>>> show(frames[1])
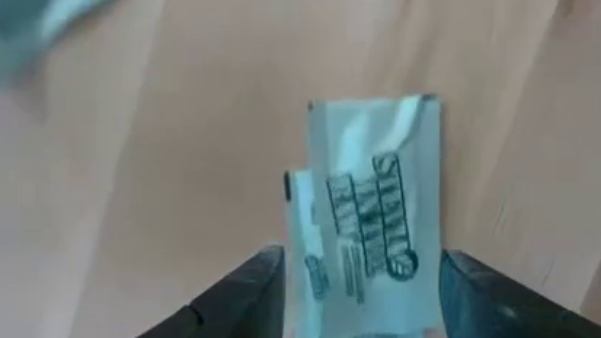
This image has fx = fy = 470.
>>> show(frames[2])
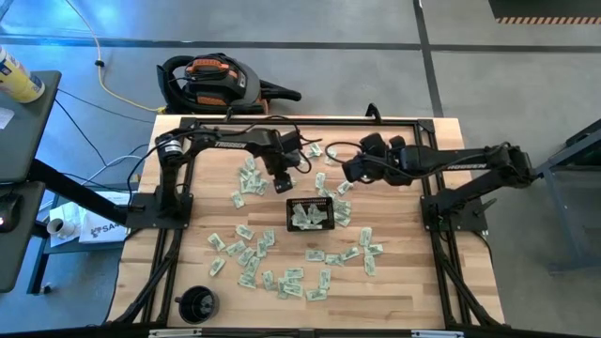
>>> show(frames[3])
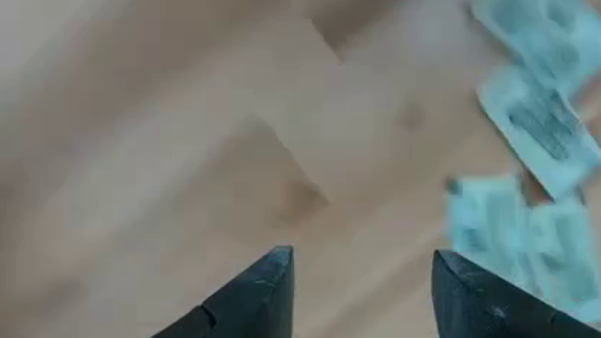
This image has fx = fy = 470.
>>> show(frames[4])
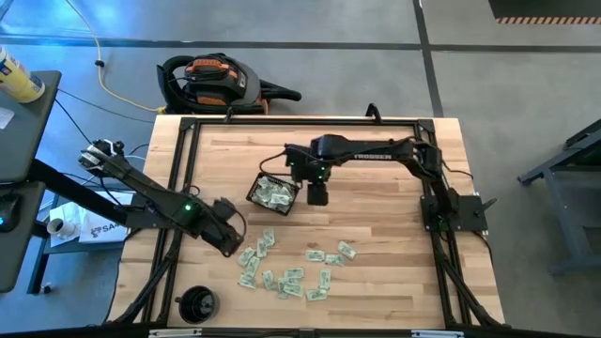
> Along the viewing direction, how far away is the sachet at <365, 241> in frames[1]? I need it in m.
approx. 0.121 m
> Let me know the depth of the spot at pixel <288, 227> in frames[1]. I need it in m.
approx. 0.120 m
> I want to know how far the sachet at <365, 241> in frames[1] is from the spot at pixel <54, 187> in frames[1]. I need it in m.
approx. 0.076 m
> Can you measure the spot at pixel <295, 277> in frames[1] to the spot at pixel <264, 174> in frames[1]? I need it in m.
approx. 0.028 m
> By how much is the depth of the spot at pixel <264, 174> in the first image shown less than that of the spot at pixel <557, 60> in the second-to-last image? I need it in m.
0.080 m
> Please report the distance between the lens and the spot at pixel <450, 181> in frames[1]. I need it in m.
approx. 0.123 m
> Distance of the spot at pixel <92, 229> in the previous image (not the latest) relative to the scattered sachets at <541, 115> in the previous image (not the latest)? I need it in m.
approx. 0.198 m
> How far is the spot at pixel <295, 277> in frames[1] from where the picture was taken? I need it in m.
approx. 0.121 m
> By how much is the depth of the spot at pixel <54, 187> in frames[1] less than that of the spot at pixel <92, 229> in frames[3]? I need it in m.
0.089 m
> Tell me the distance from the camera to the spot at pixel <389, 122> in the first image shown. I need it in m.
approx. 0.118 m
